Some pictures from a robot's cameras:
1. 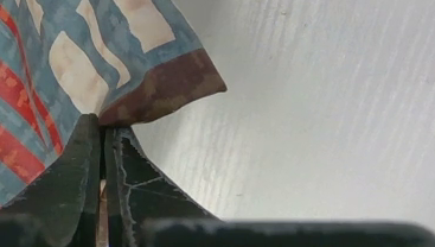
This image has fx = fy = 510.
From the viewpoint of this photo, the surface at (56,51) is 14.4 centimeters away.
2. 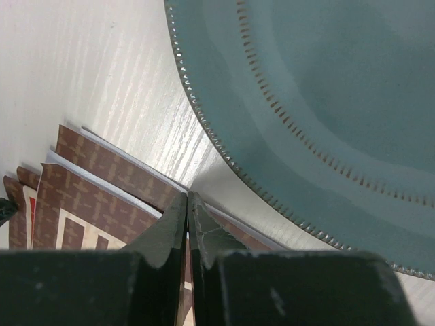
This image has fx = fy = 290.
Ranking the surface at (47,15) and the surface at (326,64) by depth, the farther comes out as the surface at (47,15).
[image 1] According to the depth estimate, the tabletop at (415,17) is 19.8 centimeters from the camera.
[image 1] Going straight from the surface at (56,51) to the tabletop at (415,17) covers 12.9 centimeters.
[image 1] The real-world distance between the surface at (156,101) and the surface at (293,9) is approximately 8.5 centimeters.
